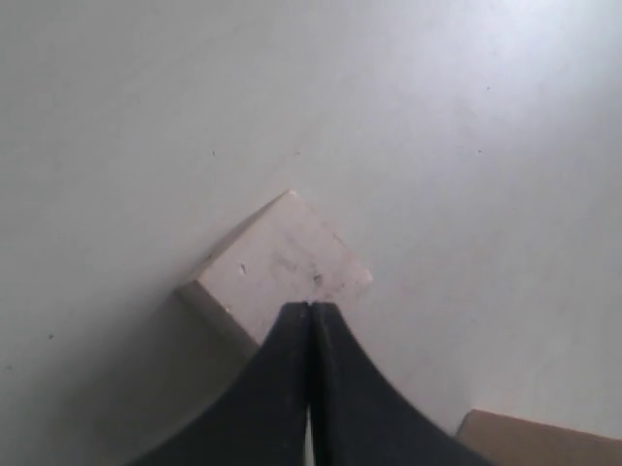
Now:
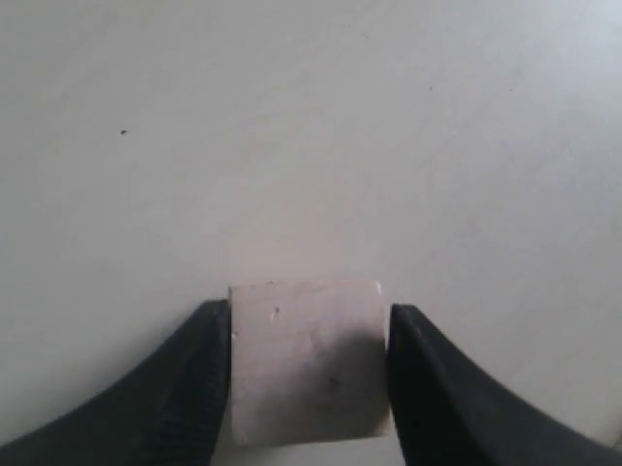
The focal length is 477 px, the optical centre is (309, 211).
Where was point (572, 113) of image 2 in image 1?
[363, 169]
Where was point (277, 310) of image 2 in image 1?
moved
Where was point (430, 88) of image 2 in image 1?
[218, 149]
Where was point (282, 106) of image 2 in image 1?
[35, 173]
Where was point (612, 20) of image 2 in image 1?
[397, 80]
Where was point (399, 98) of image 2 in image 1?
[184, 160]
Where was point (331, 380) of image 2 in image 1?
on the gripper
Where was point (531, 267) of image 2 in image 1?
hidden
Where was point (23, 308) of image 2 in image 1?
out of view
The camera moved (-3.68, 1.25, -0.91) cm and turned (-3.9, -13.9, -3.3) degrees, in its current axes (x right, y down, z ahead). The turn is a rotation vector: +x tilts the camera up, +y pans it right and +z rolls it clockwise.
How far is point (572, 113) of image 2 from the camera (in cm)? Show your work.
Match in image 1: (363, 169)
Lens distortion: small
With the camera's turn undone = (363, 169) rotated by (3.9, 13.9, 3.3) degrees = (491, 139)
Shift in x = 491 - 572 = -81 px
Pixels from centre = 491 - 309 = 182 px
Depth = (focal length * move right - pixels from centre * move ahead) / shift = (477 * (-3.68) - 182 * (-0.91)) / (-81) = (-1755.36 - (-165.62)) / (-81) = -1589.74 / (-81) = 19.6 cm
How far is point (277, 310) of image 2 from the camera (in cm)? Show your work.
Match in image 1: it moved, so can't triangulate
Depth ~ 11.2 cm
